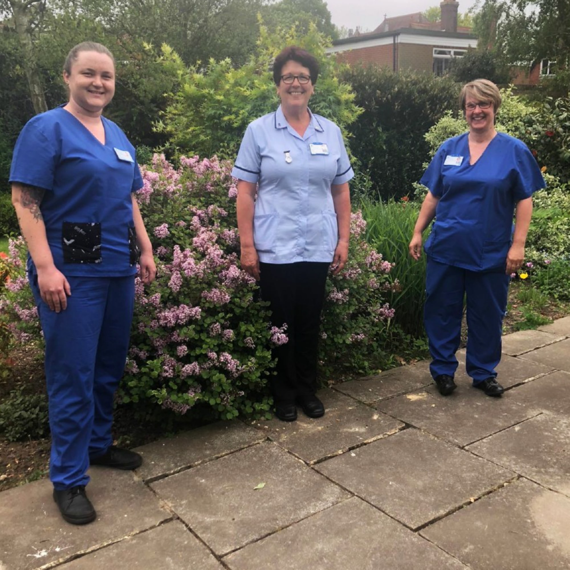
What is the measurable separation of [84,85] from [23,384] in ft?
7.06

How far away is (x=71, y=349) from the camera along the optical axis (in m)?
2.31

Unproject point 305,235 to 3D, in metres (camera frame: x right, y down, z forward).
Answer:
(0.11, -0.26, 3.10)

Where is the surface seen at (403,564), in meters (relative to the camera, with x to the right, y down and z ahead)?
(0.42, 1.00, 2.09)

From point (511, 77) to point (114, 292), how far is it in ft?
86.8

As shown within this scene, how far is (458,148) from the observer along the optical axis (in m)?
3.47

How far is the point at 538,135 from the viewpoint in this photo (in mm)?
8188

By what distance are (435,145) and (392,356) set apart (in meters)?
5.02

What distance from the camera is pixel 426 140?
28.9 ft

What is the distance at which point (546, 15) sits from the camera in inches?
909

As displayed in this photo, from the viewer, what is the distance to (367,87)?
8805 mm

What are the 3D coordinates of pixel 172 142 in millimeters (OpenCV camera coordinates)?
(-1440, -1822, 7457)

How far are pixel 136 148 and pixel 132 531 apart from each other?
989 centimetres

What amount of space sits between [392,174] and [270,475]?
23.1 feet

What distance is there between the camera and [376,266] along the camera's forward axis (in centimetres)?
403

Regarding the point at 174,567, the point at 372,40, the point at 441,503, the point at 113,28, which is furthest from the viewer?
the point at 372,40

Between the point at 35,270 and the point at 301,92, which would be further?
the point at 301,92

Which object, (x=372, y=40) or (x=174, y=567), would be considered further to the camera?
(x=372, y=40)

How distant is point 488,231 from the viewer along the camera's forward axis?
338 centimetres

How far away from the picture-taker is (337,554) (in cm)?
215

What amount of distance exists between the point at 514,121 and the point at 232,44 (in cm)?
1116

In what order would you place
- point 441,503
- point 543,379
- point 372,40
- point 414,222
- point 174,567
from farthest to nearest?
point 372,40, point 414,222, point 543,379, point 441,503, point 174,567

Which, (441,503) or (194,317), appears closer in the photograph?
(441,503)
